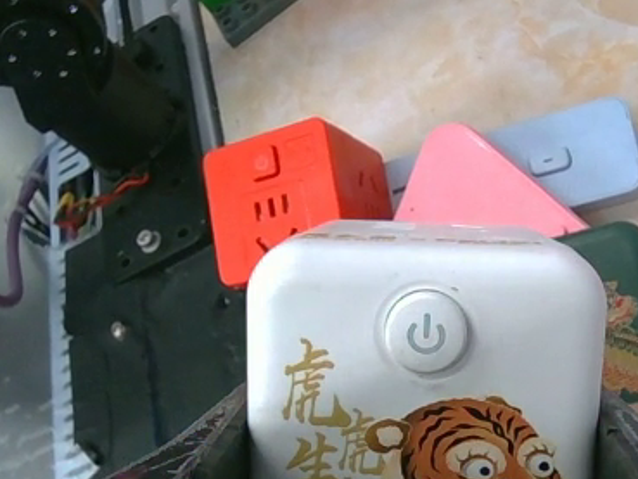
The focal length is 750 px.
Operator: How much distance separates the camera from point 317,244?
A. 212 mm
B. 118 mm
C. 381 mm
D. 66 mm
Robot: B.
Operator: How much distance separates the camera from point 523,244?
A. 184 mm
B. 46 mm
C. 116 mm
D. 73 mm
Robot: C.
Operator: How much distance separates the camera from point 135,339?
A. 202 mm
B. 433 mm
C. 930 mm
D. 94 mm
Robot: B.
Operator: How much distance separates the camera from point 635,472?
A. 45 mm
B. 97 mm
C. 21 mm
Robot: B.
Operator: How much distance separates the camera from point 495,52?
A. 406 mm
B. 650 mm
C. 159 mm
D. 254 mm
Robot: A.
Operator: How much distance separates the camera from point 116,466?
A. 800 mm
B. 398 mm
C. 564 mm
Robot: B.
